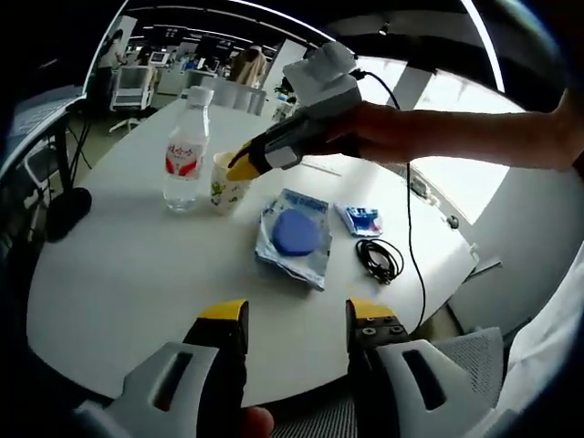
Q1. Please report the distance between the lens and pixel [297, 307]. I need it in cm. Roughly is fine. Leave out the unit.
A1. 22

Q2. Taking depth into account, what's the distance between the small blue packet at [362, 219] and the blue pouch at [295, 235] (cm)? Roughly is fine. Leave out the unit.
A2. 22

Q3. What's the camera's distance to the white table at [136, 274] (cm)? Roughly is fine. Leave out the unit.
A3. 15

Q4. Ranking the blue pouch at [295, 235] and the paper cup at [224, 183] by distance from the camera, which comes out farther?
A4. blue pouch

